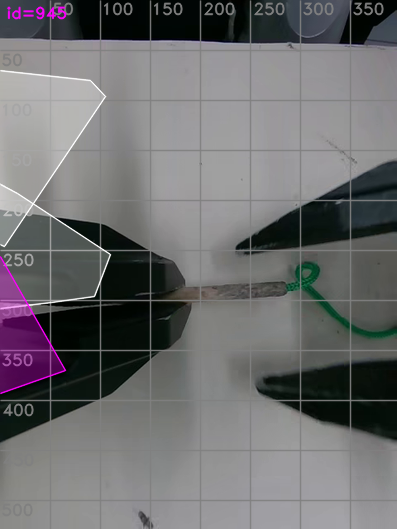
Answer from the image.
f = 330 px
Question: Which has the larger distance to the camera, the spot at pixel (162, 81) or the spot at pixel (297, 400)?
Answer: The spot at pixel (162, 81).

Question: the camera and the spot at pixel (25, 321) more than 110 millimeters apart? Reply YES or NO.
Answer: NO.

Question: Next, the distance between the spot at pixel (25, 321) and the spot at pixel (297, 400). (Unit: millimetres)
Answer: ~68 millimeters.

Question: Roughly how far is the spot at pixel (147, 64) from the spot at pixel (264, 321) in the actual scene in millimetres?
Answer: ~99 millimeters.

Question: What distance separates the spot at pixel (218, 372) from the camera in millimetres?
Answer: ~112 millimeters.

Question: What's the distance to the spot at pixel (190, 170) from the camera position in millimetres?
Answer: ~114 millimeters.

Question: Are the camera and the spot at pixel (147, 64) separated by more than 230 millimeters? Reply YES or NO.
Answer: NO.

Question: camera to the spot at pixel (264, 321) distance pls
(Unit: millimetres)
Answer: ~115 millimeters.

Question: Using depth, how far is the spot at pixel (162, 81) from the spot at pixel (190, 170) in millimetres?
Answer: ~33 millimeters.

